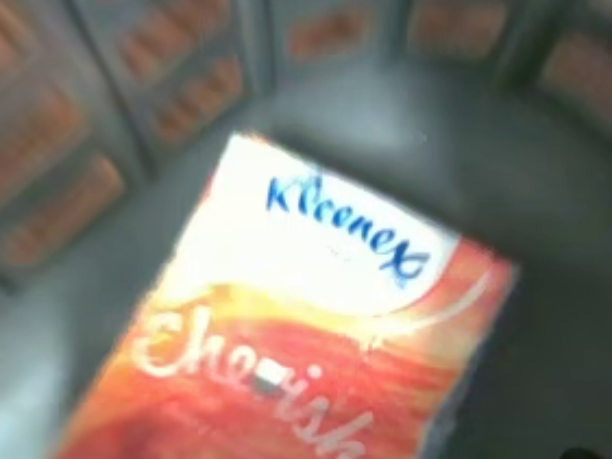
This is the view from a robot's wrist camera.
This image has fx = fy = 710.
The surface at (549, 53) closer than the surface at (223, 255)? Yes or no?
No.
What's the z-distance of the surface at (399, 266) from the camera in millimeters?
Estimated at 119 mm.
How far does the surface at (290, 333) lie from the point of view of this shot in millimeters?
Depth: 115 mm.
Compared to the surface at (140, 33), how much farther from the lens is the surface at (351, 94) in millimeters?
42 mm behind.
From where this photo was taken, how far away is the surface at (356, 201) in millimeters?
122 mm or so.
